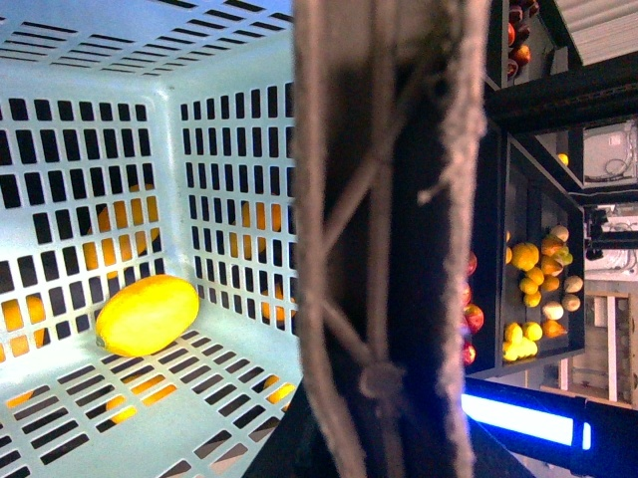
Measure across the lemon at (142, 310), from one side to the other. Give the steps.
Actual span ~ 5.7 cm
Opposite edges: (124, 287), (168, 345)
Apparent span = sqrt((168 - 124)**2 + (345 - 287)**2) = 73 px
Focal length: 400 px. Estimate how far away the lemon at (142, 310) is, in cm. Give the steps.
Distance = focal length * actual span / apparent span = 400 * 5.7 / 73 = 31.2 cm
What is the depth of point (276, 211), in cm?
28.8
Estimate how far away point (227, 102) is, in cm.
29.6
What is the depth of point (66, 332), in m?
0.30
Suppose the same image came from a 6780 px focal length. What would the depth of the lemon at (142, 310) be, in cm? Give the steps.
Distance = focal length * actual span / apparent span = 6780 * 5.7 / 73 = 529.4 cm
